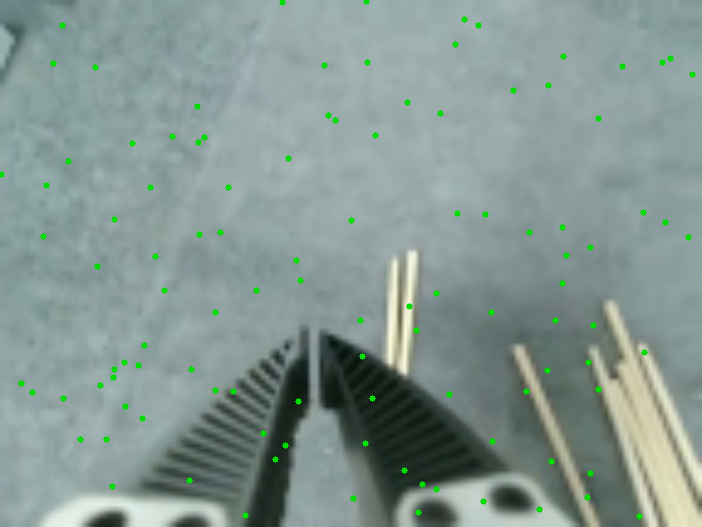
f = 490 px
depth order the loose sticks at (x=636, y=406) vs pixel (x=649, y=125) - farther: pixel (x=649, y=125)
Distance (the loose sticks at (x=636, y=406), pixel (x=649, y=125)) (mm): 160
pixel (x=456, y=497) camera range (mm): 72
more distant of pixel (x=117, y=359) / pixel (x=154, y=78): pixel (x=154, y=78)
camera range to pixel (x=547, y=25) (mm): 305
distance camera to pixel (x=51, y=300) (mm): 269
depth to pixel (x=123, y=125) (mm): 293
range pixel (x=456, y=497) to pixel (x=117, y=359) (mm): 233
